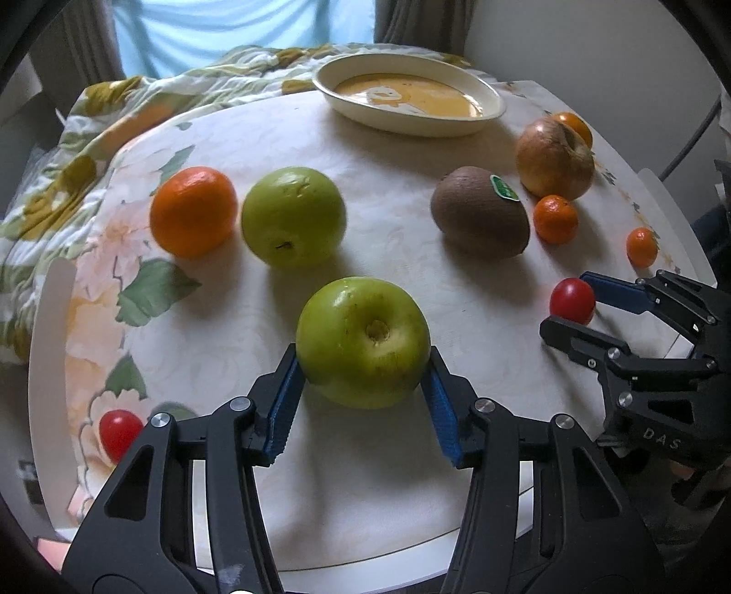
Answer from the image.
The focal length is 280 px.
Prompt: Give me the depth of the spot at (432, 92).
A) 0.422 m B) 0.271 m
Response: B

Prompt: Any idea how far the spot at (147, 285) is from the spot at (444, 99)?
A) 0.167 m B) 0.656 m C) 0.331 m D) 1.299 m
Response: C

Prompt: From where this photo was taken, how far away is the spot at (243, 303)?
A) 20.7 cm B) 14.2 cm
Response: B

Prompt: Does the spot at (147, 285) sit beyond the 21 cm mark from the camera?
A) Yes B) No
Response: B

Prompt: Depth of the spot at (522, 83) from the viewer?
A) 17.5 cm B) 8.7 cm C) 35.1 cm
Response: C

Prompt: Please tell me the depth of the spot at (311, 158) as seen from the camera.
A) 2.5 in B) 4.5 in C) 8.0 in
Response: C

